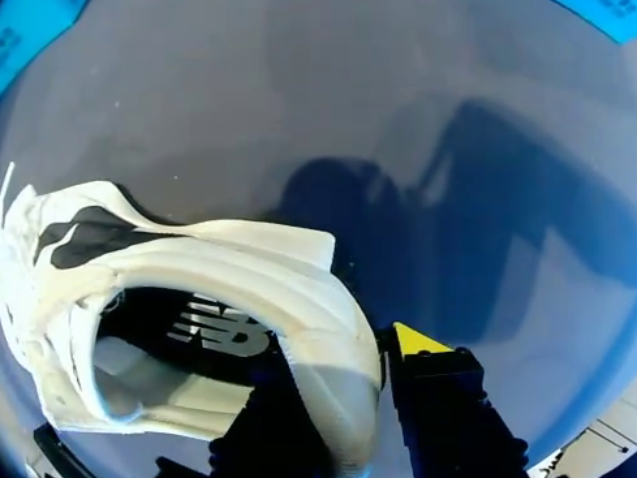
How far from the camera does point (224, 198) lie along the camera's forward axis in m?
0.16

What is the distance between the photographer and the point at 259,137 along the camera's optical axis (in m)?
0.15

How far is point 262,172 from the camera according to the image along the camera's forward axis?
15.6 cm

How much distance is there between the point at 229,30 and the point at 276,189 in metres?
0.12

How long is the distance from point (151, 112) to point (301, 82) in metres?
0.11

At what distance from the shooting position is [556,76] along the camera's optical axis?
14.9 cm

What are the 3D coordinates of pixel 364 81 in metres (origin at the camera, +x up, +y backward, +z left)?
(0.099, -0.151, -0.025)

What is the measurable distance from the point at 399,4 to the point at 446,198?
0.509 feet

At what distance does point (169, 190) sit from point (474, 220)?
0.659 feet

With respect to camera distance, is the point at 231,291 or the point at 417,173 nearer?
the point at 231,291

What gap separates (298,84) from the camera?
5.94 inches

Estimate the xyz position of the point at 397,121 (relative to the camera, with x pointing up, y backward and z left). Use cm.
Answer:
(7.3, -15.4, -4.7)

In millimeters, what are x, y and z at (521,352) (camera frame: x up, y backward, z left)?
(-102, -172, -167)

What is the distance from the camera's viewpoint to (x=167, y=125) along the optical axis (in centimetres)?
15.2

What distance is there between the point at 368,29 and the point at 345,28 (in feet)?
0.05

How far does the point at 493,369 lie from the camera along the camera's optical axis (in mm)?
173

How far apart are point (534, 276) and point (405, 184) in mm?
134

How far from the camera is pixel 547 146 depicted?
15.6 cm

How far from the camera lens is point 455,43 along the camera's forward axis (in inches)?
5.81

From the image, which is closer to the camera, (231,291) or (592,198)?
(231,291)

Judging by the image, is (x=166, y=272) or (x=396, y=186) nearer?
(x=166, y=272)
